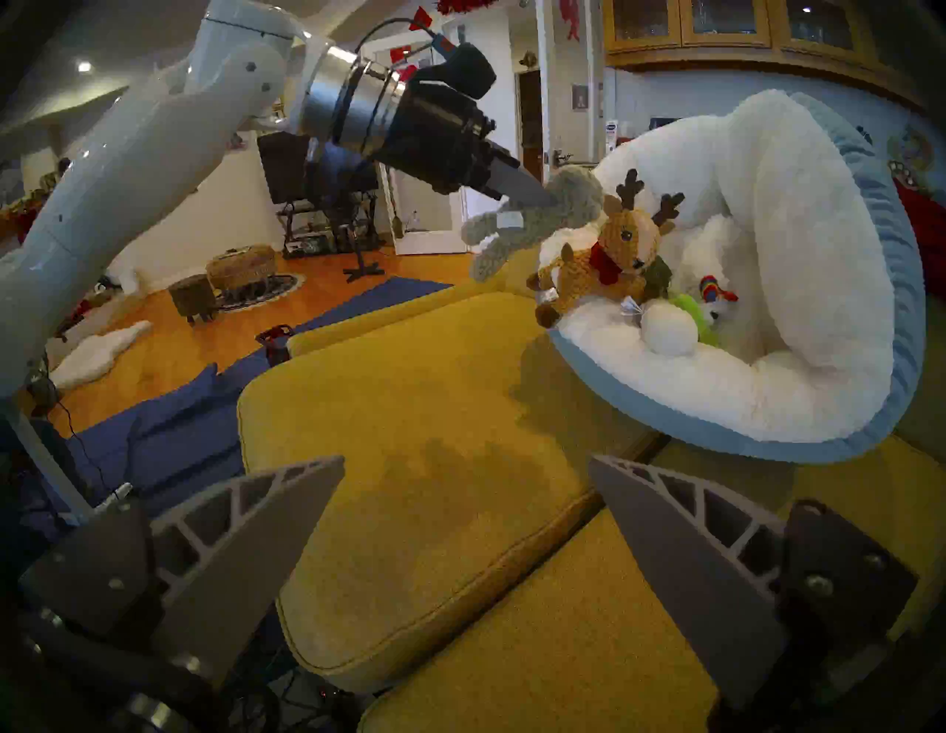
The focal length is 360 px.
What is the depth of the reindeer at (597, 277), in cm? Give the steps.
Actual span ≈ 21.5 cm
Edges: (550, 327), (677, 193)
Apparent span = sqrt((677 - 550)^2 + (327 - 193)^2) = 185 px
Distance = focal length * actual span / apparent span = 360 * 21.5 / 185 = 41.8 cm
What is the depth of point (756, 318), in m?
0.437
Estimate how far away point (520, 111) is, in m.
3.313
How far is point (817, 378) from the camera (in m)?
0.252
